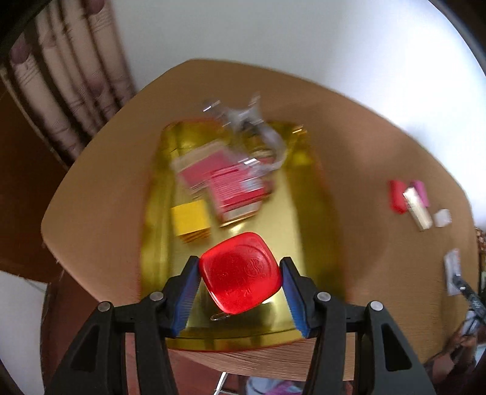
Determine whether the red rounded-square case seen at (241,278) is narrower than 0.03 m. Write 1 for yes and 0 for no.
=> 0
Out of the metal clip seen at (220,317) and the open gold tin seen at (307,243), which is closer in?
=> The metal clip.
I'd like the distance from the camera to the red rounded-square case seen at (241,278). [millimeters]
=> Around 107 mm.
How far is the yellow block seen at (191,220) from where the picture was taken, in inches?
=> Around 6.7 in.
